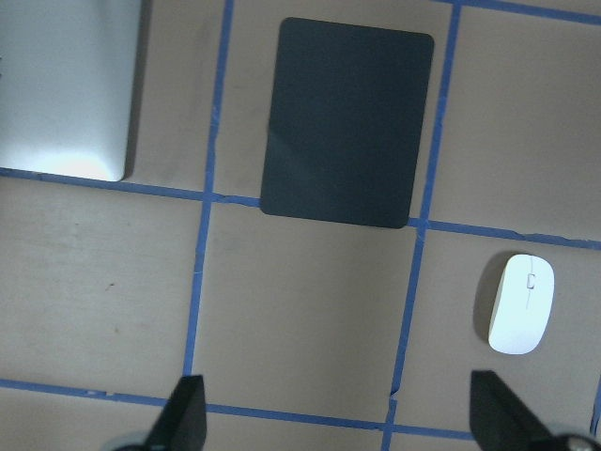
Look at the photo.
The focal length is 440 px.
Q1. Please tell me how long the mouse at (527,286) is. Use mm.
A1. Looks like 112 mm.

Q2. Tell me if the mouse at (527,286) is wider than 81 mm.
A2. no

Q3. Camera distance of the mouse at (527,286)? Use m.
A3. Around 0.471 m.

